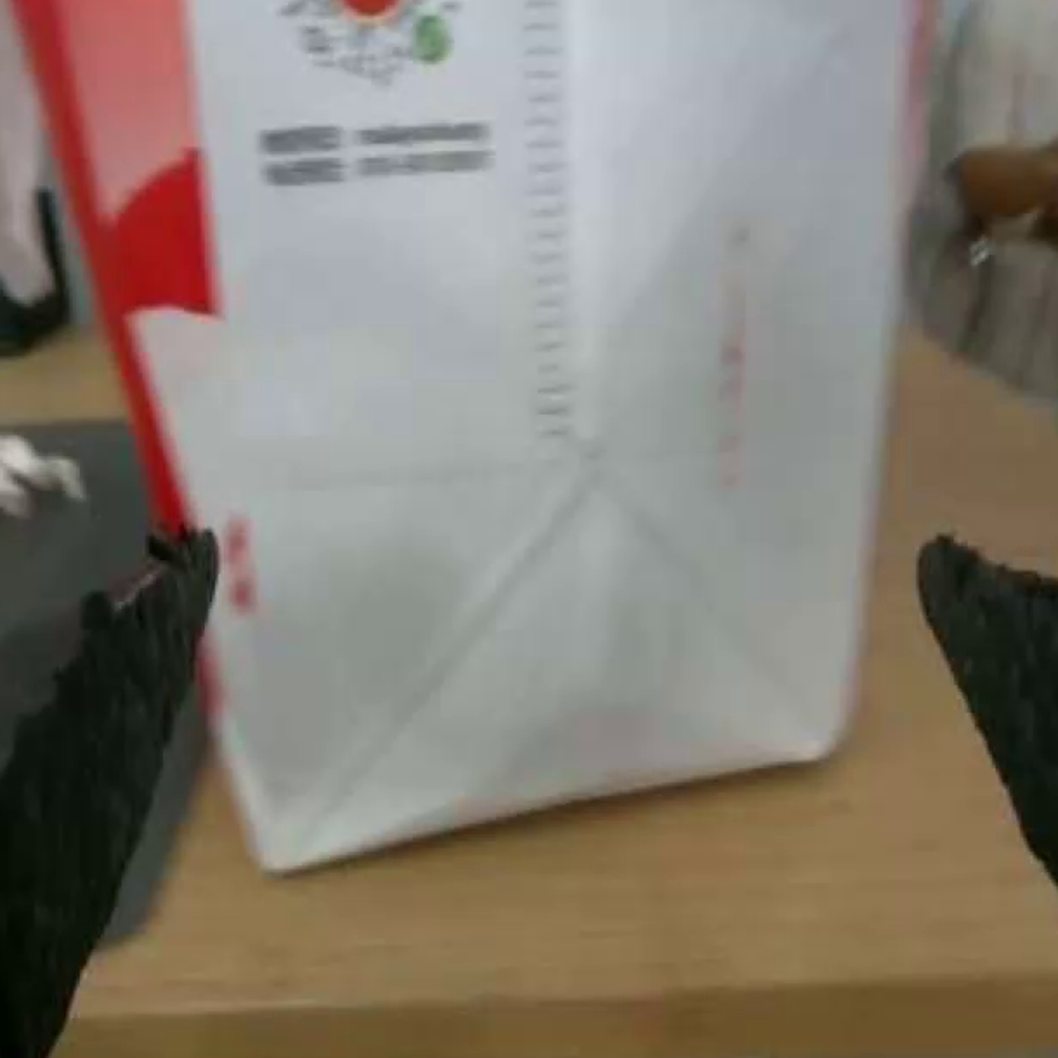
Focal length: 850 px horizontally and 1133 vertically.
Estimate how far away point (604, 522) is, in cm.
25.2
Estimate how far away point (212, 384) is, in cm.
23.5
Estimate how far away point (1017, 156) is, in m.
1.694
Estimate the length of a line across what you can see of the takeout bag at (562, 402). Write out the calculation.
Physical size ~ 23.3 cm
Edge pixels: (132, 402), (883, 402)
Size in the image = 883 - 132 = 751 px
